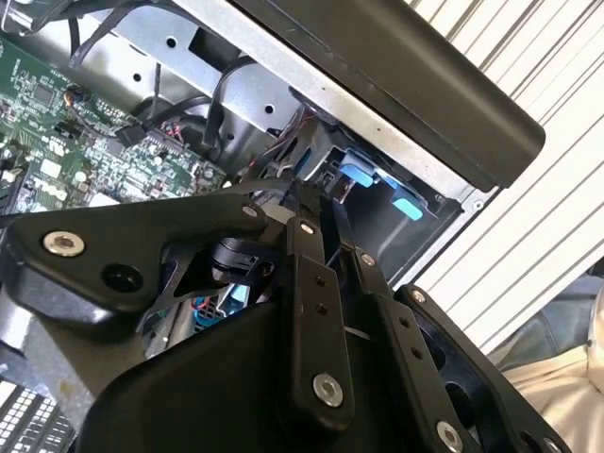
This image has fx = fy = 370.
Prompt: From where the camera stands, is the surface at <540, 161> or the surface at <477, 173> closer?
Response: the surface at <477, 173>

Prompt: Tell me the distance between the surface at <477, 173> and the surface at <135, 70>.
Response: 25.5 cm

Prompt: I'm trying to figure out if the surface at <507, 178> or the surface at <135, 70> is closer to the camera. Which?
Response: the surface at <507, 178>

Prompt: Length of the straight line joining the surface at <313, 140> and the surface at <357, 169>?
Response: 4.3 cm

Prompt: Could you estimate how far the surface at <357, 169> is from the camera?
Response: 17.0 cm

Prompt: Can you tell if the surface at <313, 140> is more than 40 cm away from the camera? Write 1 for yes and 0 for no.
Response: 0

